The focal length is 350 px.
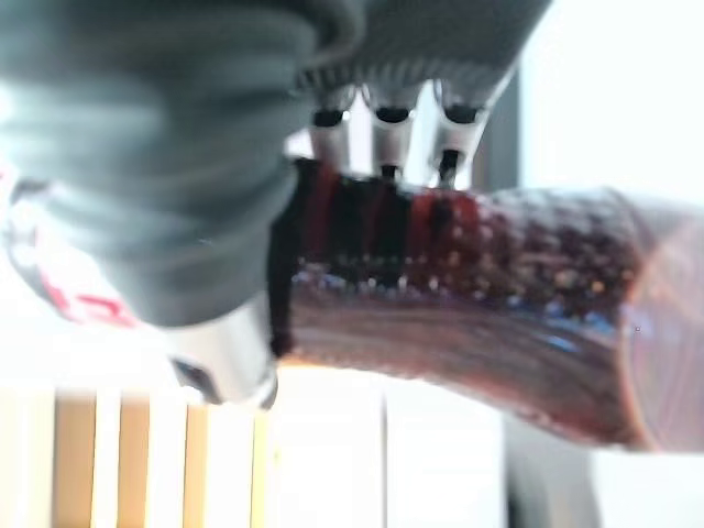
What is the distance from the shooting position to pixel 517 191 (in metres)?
0.095

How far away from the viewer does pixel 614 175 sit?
26.4cm

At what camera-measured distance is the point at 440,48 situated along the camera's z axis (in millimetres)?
60

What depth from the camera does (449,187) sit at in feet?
0.414

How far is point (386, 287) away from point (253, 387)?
4.0 centimetres

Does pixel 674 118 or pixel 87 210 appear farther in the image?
pixel 674 118

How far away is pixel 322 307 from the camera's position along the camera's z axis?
8.8 centimetres

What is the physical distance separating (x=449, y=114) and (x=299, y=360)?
0.078m

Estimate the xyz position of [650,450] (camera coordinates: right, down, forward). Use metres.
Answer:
(0.084, 0.045, 0.091)

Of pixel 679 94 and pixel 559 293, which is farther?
pixel 679 94

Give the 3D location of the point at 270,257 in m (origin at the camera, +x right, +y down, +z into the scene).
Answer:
(-0.014, -0.005, 0.076)

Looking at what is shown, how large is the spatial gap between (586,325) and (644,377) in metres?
0.021

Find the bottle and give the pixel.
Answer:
(473,286)

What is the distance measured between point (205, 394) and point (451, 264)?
0.220 feet

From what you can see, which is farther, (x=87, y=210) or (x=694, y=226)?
(x=694, y=226)

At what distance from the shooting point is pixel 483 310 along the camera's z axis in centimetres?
8.3

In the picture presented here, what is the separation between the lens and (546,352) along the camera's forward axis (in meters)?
0.088

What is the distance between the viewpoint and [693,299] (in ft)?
0.267
